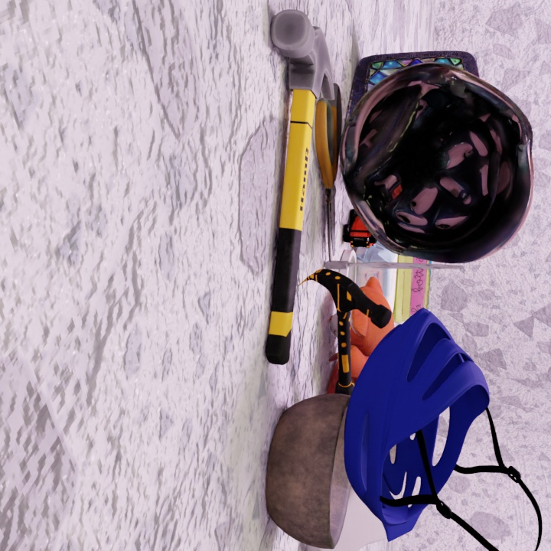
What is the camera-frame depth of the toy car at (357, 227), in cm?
107.8
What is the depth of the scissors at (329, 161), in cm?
85.9
